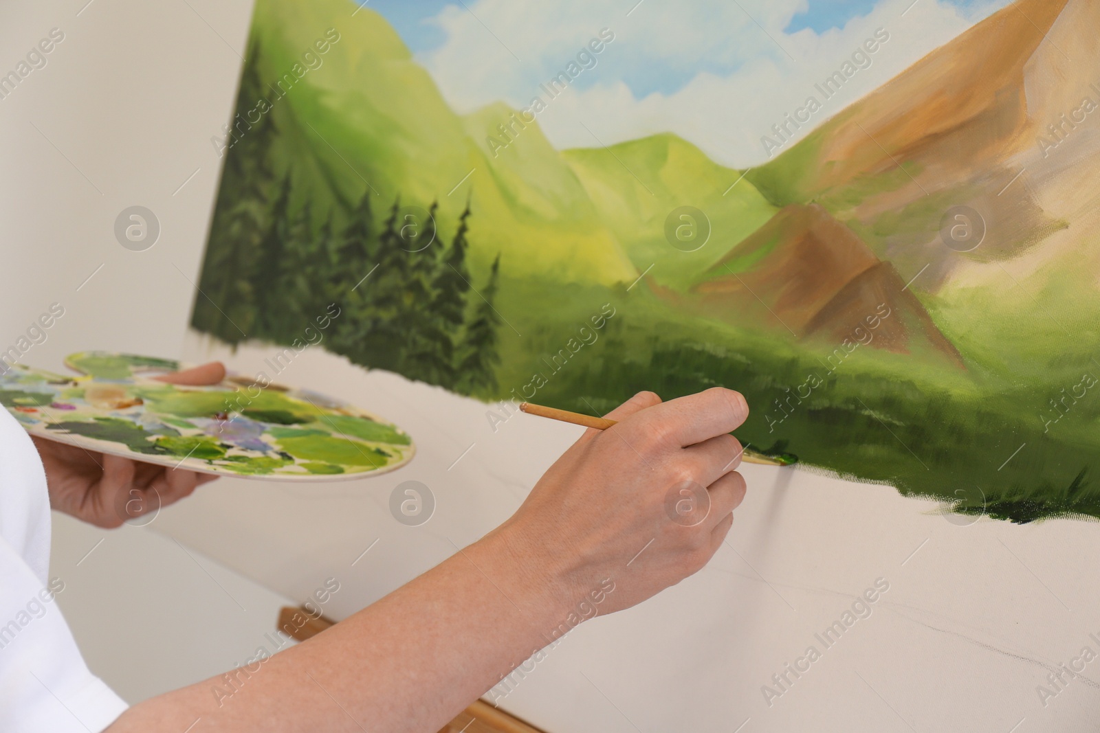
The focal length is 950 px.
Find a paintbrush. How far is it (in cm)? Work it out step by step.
Pixel: (610, 422)
Edge pixels: (520, 407), (797, 461)
Size in pixels = √((797 - 520)² + (461 - 407)²) = 282 px
Physical size ≈ 17.0 cm
Depth = focal length · physical size / size in pixels = 950 · 17.0 / 282 = 57.3 cm
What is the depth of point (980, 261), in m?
0.544
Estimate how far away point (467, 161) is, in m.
0.745
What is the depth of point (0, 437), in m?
0.437
